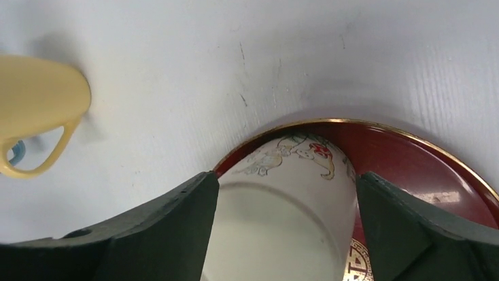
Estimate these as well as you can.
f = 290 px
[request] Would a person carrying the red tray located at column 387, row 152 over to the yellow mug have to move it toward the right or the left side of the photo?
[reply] left
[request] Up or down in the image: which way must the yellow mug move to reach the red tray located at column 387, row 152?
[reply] down
